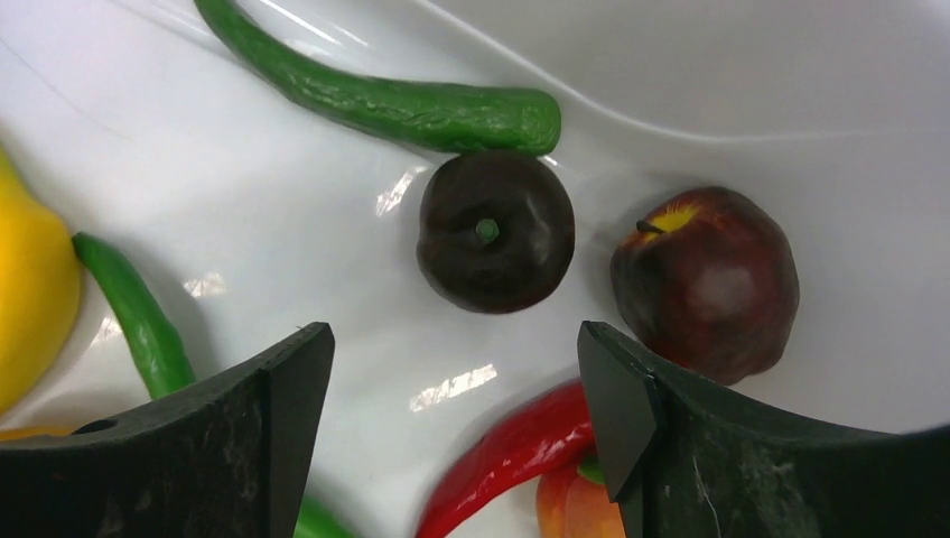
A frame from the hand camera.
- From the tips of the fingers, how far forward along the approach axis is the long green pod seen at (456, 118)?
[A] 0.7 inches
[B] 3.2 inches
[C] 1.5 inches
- [B] 3.2 inches
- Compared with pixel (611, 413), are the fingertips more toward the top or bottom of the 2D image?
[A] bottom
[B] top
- [B] top
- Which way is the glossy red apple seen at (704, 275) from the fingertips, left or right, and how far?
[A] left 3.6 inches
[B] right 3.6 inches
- [B] right 3.6 inches
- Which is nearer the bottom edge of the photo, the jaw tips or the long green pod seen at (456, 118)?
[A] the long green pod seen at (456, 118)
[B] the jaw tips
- [B] the jaw tips
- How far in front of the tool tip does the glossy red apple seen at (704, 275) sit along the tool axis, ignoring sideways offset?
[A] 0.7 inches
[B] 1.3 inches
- [B] 1.3 inches
